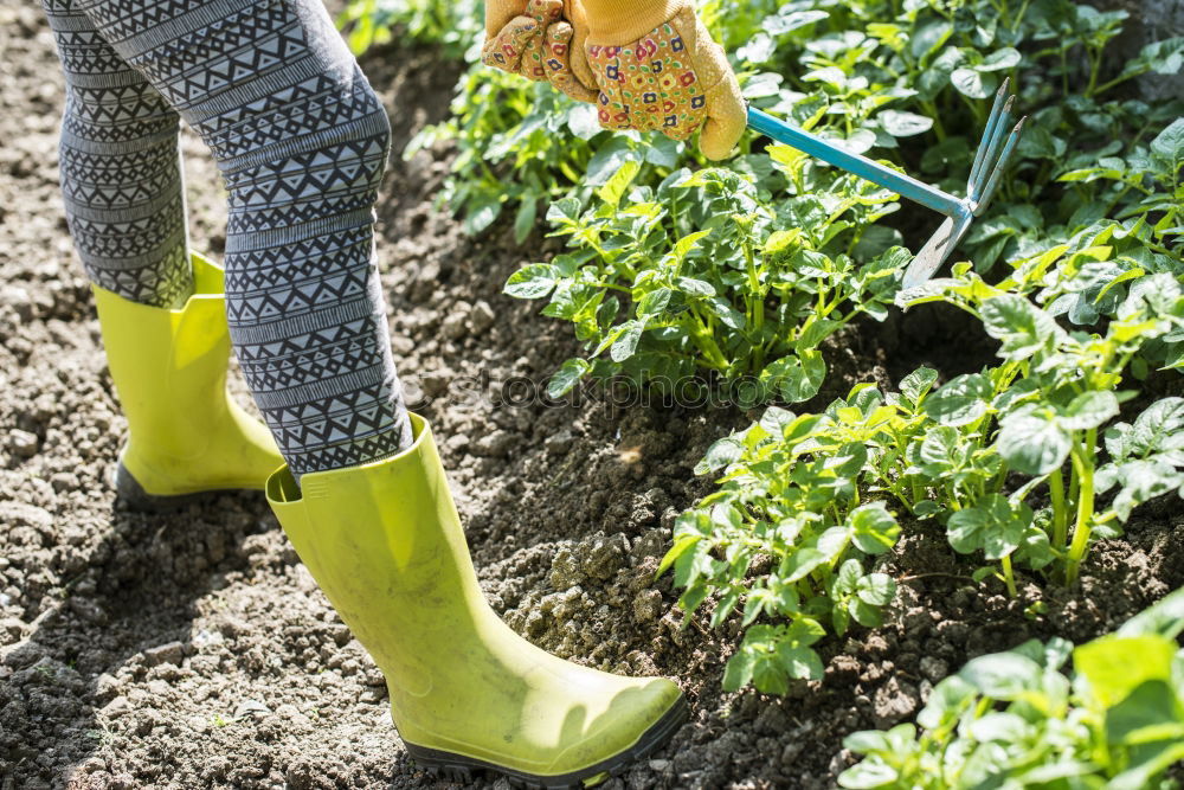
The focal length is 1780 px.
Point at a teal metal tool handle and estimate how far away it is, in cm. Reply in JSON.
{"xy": [857, 164], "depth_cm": 181.5}
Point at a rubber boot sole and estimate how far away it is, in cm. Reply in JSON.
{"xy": [158, 501], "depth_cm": 210.3}
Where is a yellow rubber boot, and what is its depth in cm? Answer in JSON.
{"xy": [180, 399], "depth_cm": 202.8}
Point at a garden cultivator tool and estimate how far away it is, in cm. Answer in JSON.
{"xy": [919, 188], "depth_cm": 182.7}
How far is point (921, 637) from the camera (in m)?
1.671
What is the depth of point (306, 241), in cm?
158.4
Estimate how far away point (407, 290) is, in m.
2.407
